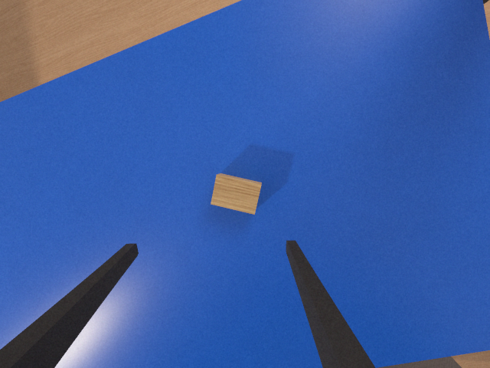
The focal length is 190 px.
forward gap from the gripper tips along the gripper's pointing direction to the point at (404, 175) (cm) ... 11
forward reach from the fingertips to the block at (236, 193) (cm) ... 11
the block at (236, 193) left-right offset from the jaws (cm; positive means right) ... 1
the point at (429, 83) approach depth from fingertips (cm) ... 13
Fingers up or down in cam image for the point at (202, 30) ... up
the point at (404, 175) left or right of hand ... right
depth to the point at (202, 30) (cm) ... 23
